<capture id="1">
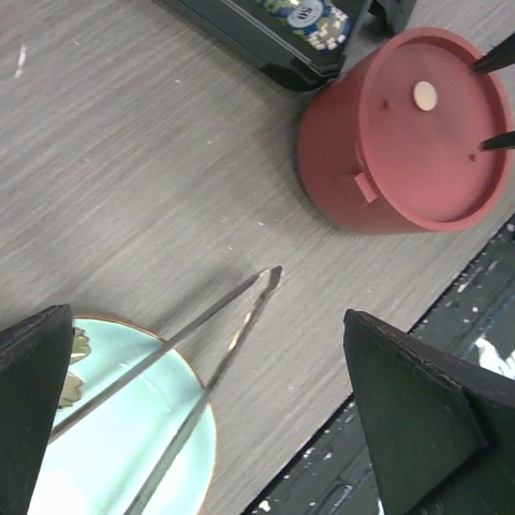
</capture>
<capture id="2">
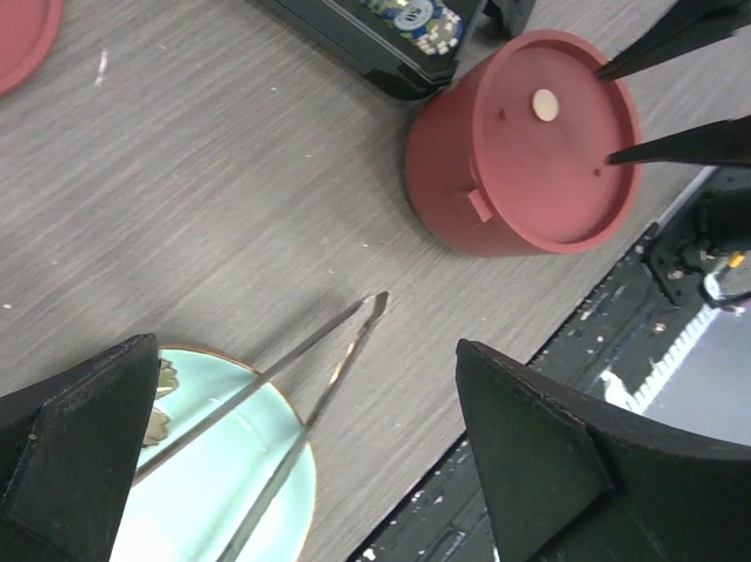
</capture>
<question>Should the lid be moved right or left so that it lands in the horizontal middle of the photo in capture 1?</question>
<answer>left</answer>
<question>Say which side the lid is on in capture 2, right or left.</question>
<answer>right</answer>
